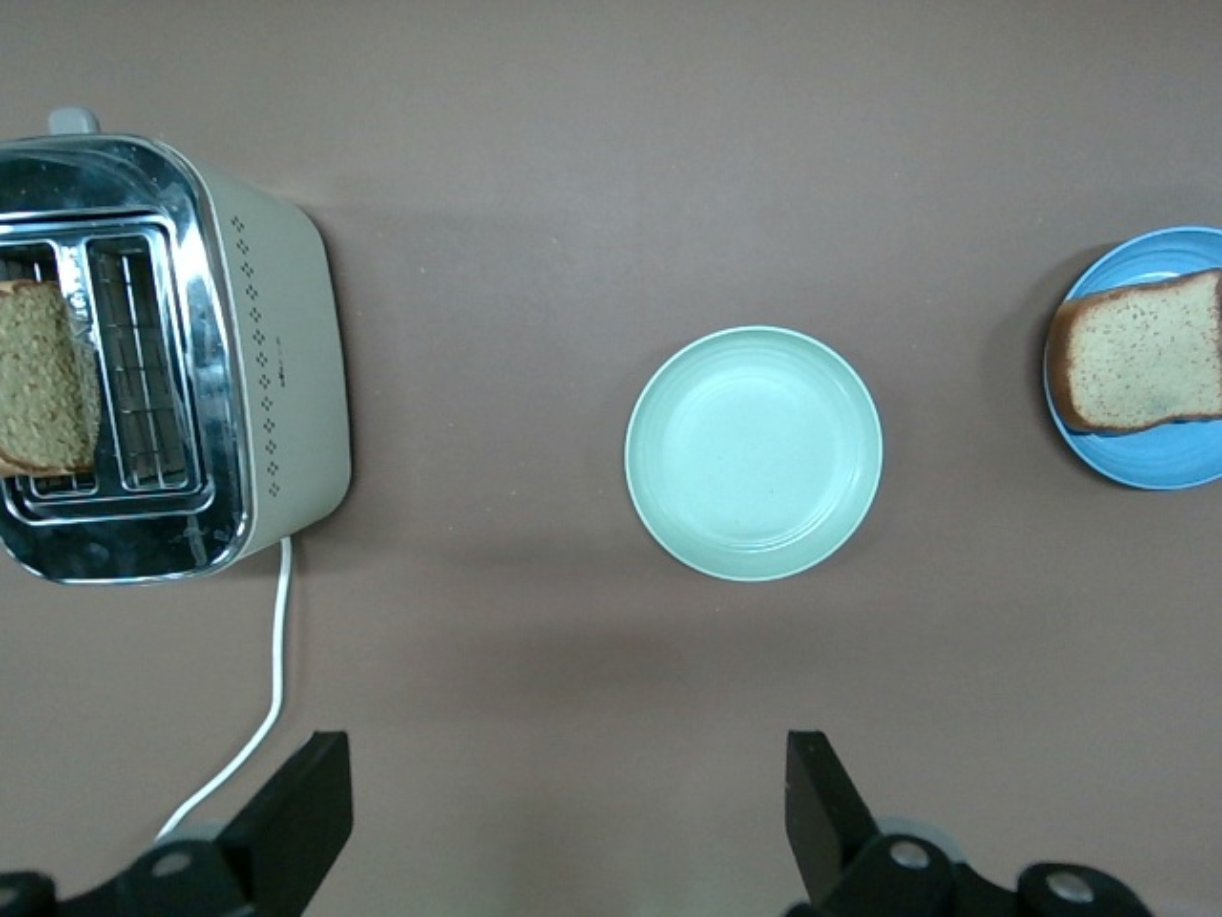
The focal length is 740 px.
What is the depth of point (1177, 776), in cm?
63.1
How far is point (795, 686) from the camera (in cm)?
62.3
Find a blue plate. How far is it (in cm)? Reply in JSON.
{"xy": [1173, 457], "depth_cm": 57.8}
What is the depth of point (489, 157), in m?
0.567
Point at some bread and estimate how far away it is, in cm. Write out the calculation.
Pixel: (1135, 352)
Edges: (1128, 287), (1150, 427)
Size in pixels = sqrt((1150 - 1128)^2 + (427 - 287)^2) = 142 px
Actual size: about 10.9 cm
Depth = focal length * actual size / size in pixels = 740 * 10.9 / 142 = 56.8 cm
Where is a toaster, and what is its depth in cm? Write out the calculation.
Pixel: (193, 277)
Edges: (175, 151), (175, 577)
Size in pixels = 577 - 151 = 426 px
Actual size: about 23.8 cm
Depth = focal length * actual size / size in pixels = 740 * 23.8 / 426 = 41.3 cm
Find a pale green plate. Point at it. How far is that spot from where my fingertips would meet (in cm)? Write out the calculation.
Where the fingertips would meet: at (571, 746), depth: about 16.4 cm
Pale green plate: at (753, 449), depth: about 59.0 cm
Ahead = object depth - fingertip depth = 59.0 - 16.4 = 42.6 cm
Right of the fingertips: about 11.8 cm
Down from the fingertips: about -7.6 cm
Distance = sqrt(ahead^2 + right^2 + down^2) = sqrt(42.6^2 + 11.8^2 + (-7.6)^2) = 44.9 cm
